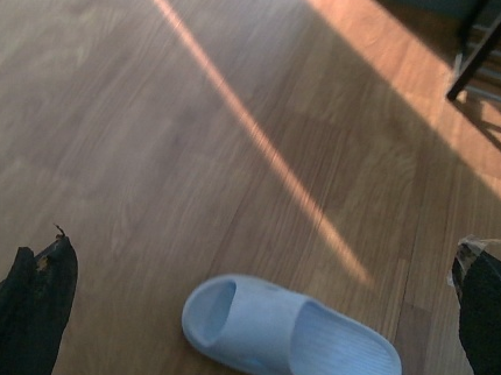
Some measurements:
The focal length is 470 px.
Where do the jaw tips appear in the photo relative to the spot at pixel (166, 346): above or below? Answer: above
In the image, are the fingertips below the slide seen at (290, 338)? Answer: no
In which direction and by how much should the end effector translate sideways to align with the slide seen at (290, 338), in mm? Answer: right 64 mm
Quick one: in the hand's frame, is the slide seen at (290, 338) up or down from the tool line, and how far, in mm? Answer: down 331 mm
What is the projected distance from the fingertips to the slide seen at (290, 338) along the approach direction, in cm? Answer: 24.1 cm
